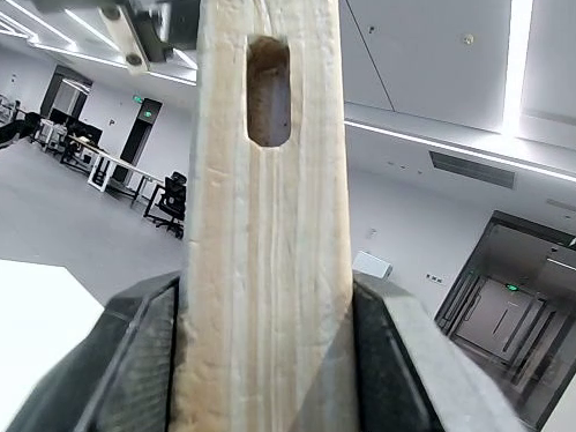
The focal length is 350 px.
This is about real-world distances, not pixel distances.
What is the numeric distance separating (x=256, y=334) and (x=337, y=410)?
0.024 metres

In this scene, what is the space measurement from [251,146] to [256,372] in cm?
5.6

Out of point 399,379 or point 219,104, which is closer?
point 399,379

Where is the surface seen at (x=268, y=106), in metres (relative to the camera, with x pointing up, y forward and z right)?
(0.031, 0.103, -0.006)

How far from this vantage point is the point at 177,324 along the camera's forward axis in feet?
0.259

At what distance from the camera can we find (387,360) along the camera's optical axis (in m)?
0.066

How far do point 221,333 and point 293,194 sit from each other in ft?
0.126

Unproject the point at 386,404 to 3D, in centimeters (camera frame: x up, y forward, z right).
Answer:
(-3.6, 6.5, 1.9)

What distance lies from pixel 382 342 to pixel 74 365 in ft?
0.189

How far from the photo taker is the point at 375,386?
0.228 ft

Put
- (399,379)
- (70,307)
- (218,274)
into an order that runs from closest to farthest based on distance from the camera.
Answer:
(399,379), (218,274), (70,307)

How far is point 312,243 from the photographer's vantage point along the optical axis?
3.40 inches

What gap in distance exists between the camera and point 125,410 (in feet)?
0.185

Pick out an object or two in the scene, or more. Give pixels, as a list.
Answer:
- small green sign [137, 99]

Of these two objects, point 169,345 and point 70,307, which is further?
point 70,307

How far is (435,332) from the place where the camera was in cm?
6.8

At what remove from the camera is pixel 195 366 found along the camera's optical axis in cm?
7.3

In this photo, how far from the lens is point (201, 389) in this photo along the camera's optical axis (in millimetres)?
72
